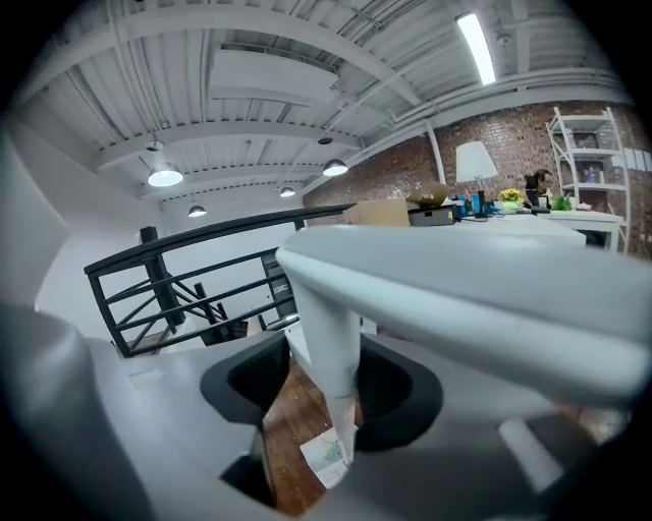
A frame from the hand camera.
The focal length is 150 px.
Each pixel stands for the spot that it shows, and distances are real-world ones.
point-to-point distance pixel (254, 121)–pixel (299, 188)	455 centimetres
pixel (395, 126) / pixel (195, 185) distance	582 centimetres
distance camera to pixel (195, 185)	388 centimetres
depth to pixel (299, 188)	662 centimetres
